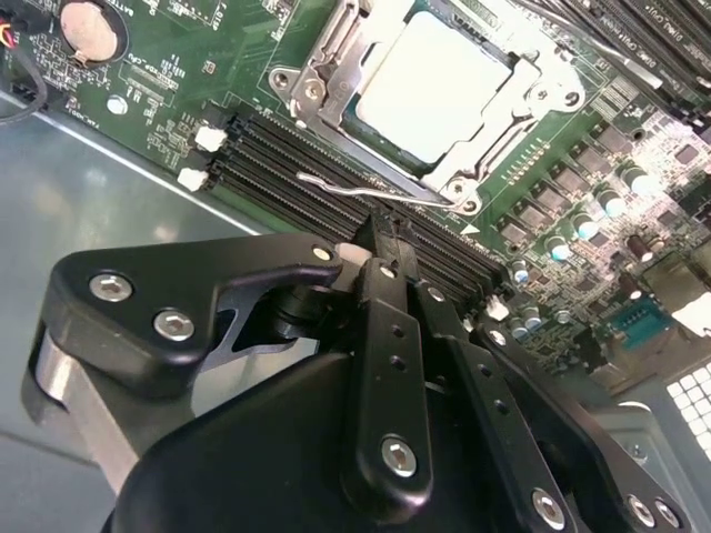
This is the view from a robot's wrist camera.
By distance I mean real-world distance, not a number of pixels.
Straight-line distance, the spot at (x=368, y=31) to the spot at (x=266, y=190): 3 inches.
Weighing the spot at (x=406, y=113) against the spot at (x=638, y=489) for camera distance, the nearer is the spot at (x=638, y=489).
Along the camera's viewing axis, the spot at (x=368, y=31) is 6 inches out.
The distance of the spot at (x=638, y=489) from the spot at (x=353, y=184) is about 6 inches.
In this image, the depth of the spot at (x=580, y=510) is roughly 3 inches.
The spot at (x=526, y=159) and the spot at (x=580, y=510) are 5 inches apart.
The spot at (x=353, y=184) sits 7 inches from the camera.
